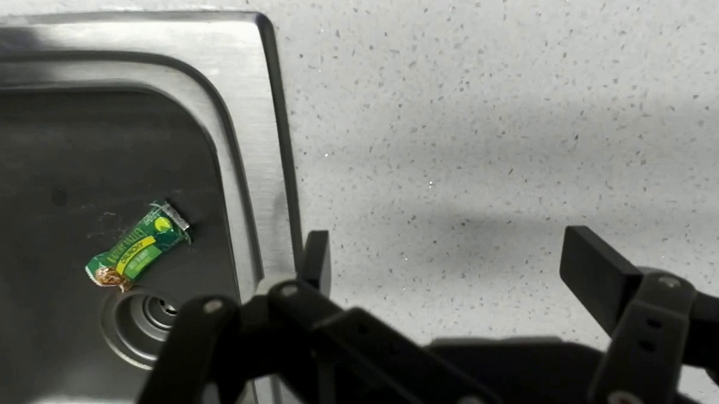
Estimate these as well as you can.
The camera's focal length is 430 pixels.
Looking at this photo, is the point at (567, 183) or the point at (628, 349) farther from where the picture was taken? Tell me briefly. The point at (567, 183) is further.
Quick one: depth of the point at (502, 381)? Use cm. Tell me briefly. 8.4cm or so.
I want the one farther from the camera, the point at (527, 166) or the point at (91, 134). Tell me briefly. I think the point at (91, 134).
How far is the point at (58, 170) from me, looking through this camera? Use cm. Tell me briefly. About 43.3cm from the camera.
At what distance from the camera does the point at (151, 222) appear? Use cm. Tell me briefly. Roughly 43.0cm.
